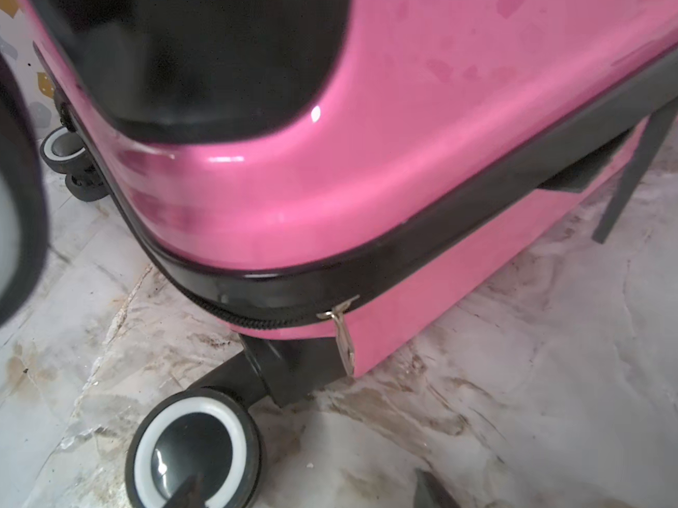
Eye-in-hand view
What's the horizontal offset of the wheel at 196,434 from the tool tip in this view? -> left by 4.8 cm
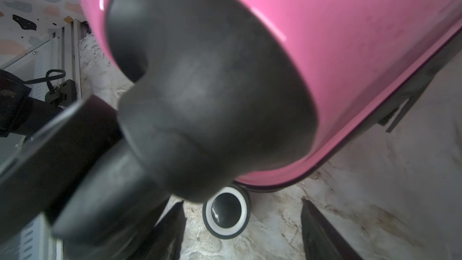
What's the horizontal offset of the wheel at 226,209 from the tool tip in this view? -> left by 1.9 cm
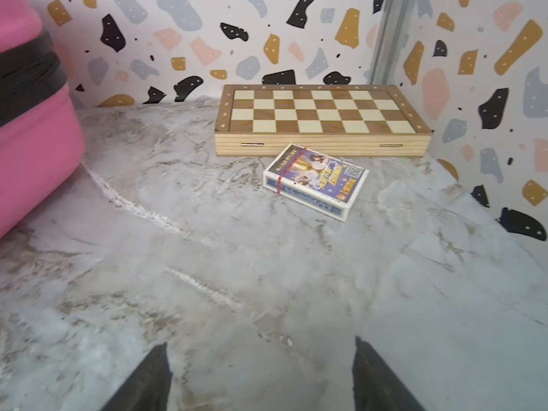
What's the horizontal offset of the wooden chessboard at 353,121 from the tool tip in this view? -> right by 10.2 cm
